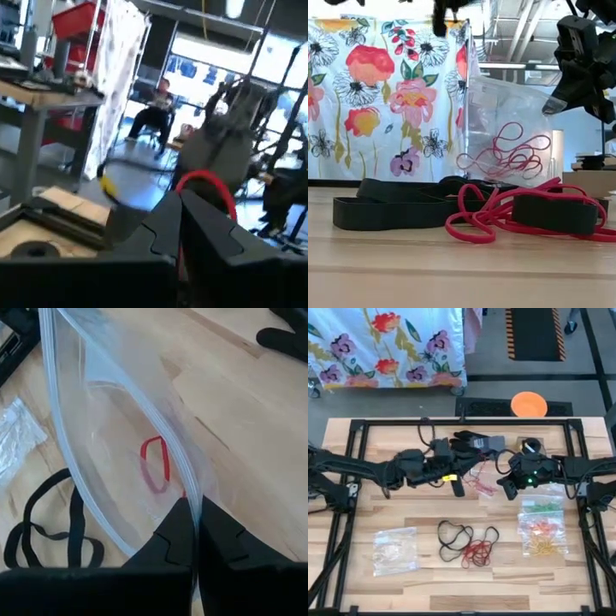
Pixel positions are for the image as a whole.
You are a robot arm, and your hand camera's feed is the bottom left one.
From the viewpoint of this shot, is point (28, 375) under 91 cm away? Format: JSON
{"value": true}
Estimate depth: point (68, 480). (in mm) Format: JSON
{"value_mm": 358}
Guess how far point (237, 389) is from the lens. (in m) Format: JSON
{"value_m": 0.270}
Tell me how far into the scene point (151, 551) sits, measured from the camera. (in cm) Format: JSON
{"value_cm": 6.3}
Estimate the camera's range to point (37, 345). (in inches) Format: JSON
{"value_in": 20.9}
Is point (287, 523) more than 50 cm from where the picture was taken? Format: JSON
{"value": false}
